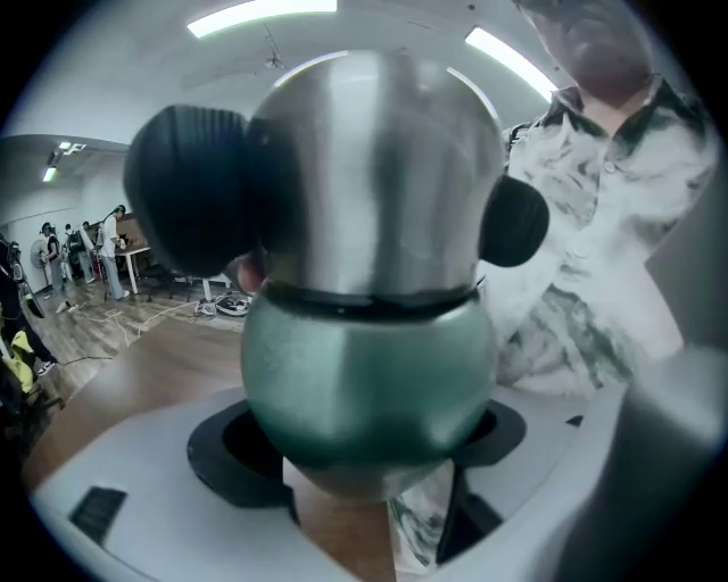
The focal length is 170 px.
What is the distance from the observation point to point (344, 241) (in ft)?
0.247

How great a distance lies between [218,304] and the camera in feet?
6.117

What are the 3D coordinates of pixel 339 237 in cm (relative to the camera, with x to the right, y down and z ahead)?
(-1.1, -2.5, 7.5)

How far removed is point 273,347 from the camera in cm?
7.8

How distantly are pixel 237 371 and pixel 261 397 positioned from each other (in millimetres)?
429

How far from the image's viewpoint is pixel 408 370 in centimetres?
7.2

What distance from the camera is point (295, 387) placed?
0.241ft

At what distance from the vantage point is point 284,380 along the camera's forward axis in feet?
0.246

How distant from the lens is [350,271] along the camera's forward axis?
3.05 inches

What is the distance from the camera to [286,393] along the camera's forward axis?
75 millimetres

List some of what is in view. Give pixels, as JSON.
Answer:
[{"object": "steel lid", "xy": [371, 169]}]

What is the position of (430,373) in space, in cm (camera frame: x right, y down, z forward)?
(3.1, 3.8, 7.2)

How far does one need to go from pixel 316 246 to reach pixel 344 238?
0.013 m
